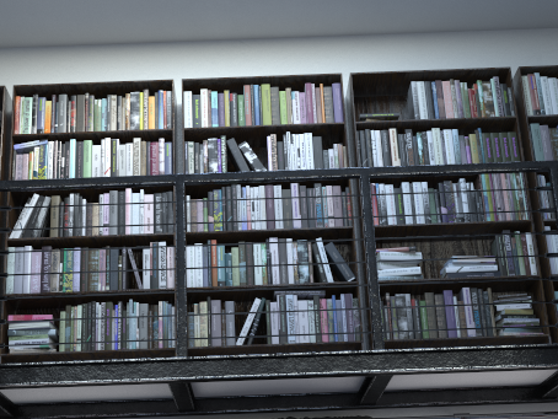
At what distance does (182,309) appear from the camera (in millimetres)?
4682

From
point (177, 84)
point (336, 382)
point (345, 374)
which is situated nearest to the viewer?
point (345, 374)

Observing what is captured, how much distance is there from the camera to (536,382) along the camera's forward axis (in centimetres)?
542

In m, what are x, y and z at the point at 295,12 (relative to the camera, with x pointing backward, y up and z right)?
(-5.91, 1.08, 0.09)

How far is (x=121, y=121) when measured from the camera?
18.7ft

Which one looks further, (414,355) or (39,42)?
(39,42)

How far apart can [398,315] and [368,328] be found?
0.19 metres

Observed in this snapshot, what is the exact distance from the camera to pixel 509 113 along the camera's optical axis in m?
5.75

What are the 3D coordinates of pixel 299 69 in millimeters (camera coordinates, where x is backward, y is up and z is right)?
(-6112, 791, 114)

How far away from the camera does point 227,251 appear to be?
226 inches

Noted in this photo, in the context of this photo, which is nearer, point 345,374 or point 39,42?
point 345,374

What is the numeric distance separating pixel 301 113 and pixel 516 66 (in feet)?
4.33

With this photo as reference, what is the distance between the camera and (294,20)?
236 inches

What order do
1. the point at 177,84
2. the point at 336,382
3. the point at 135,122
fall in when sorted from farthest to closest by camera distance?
the point at 177,84
the point at 135,122
the point at 336,382

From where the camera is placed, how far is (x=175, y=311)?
17.5 ft

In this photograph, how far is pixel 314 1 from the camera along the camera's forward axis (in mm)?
5809

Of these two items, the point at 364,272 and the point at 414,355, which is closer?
the point at 414,355

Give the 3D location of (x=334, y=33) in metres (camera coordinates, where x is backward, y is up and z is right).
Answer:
(-6.16, 1.00, 0.32)

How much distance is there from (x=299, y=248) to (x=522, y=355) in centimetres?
130

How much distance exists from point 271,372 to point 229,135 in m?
1.59

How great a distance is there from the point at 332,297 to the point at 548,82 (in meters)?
1.66

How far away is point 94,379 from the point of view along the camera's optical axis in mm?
4584

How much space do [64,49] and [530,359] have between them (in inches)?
122
